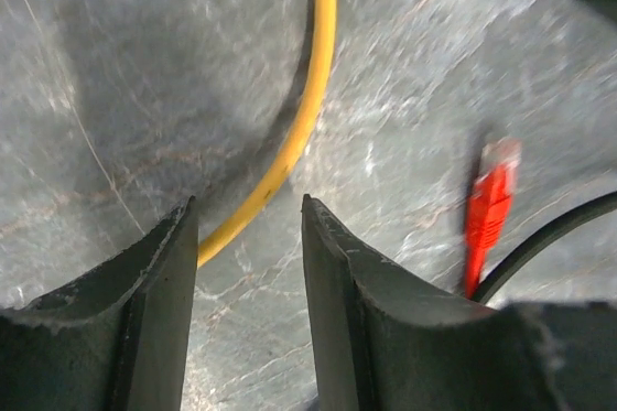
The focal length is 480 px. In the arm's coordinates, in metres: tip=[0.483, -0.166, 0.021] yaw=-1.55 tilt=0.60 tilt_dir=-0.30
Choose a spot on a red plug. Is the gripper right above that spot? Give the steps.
Red plug: at (494, 187)
Where the gripper would land: (246, 199)
Error right in the image ≈ 0.087 m
Error up in the image ≈ -0.002 m
Image right, in the arm's axes = (cos(yaw), sin(yaw)) = (cos(-1.55), sin(-1.55)) = (0.021, -1.000)
Image up, in the arm's axes = (-sin(yaw), cos(yaw)) = (1.000, 0.021)
Move = error right × image right + error up × image up = 0.087 × (0.021, -1.000) + (-0.002) × (1.000, 0.021) = (0.000, -0.087) m
Target = tip + move = (0.483, -0.166) + (0.000, -0.087) = (0.483, -0.253) m
Length of the move = √(0.000² + (-0.087)²) = 0.087 m
Lined up (within 0.02 m)? 0.087 ≥ 0.02, so no
